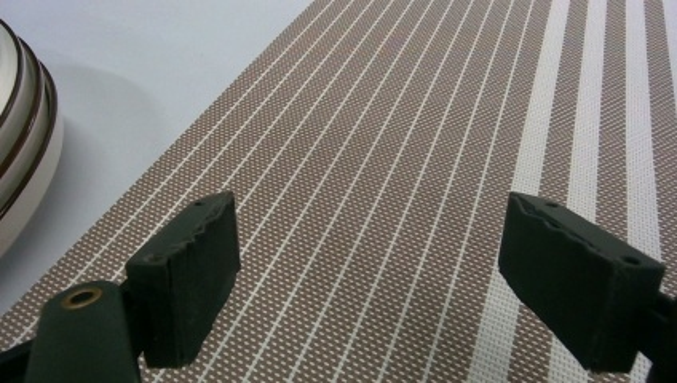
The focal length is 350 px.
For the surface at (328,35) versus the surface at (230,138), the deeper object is the surface at (328,35).
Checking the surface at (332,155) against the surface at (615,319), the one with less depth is the surface at (615,319).
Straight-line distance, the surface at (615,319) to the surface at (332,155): five inches.
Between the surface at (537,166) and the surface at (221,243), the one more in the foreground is the surface at (221,243).
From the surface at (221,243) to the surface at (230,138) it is four inches.
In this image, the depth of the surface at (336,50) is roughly eight inches.
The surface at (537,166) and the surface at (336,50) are five inches apart.
